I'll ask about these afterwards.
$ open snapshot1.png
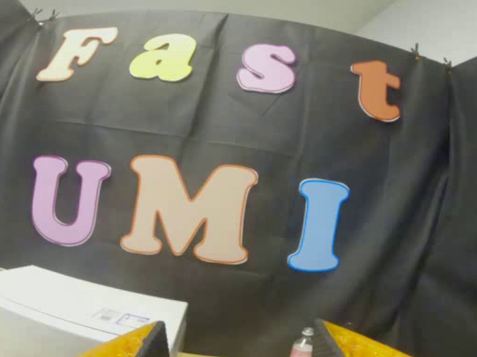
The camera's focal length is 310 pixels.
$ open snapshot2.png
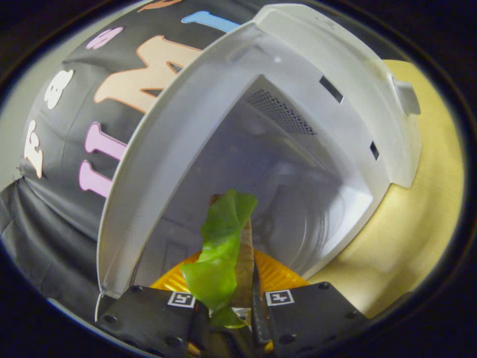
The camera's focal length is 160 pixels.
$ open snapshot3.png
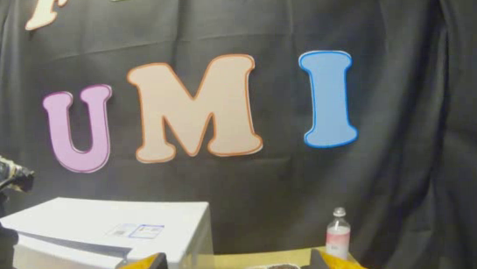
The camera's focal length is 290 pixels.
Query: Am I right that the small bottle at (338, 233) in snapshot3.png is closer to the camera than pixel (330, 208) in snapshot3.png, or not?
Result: yes
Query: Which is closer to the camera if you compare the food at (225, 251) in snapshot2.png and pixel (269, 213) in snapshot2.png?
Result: the food at (225, 251) in snapshot2.png
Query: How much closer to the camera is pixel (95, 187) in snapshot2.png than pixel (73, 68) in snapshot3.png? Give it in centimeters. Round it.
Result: 37cm
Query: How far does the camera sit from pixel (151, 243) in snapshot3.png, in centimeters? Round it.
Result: 37cm
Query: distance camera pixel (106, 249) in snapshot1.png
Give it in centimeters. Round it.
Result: 79cm
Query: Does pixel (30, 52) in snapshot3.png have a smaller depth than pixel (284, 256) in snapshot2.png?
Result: no
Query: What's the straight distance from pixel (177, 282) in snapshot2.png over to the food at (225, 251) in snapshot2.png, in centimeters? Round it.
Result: 4cm
